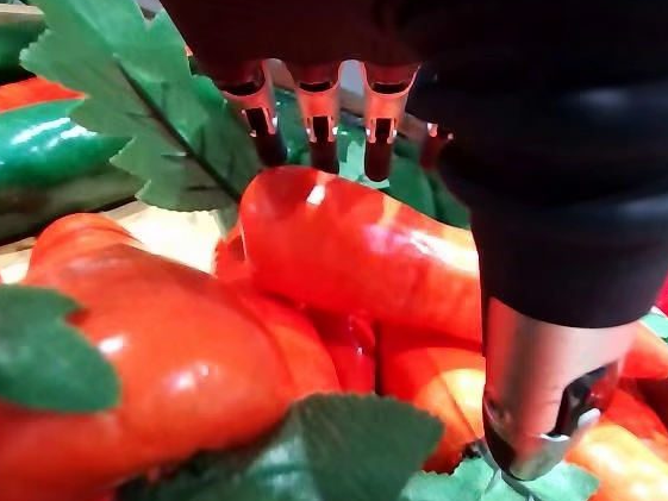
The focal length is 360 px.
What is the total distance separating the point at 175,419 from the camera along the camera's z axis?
0.227 ft

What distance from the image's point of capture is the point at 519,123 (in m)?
0.047

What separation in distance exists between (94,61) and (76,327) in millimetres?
83

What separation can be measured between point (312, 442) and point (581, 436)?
5.9 cm

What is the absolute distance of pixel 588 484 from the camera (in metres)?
0.098

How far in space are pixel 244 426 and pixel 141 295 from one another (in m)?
0.037

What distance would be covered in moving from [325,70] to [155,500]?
0.110 meters

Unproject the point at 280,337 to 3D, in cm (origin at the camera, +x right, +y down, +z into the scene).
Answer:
(-1.5, 2.5, 10.3)

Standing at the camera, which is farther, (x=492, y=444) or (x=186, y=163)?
(x=186, y=163)

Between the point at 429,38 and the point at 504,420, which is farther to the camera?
the point at 504,420

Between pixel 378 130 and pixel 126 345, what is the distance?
0.103m

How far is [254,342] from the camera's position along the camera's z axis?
0.084 m

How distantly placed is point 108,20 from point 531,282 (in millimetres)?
131

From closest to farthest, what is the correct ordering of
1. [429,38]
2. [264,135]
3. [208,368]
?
[429,38]
[208,368]
[264,135]

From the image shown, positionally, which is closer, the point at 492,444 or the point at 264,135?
the point at 492,444

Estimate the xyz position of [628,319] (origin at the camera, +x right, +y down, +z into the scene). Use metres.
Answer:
(0.050, 0.012, 0.058)

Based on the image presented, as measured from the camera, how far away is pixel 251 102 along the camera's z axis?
115 mm

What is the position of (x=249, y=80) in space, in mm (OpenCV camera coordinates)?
(-23, -47, 105)

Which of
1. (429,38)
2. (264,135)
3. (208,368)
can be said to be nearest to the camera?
(429,38)

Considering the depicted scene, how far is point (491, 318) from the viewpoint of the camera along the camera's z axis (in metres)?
0.070

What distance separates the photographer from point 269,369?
0.081 meters

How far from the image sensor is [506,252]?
0.059m

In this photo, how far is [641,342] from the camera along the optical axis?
0.111 metres
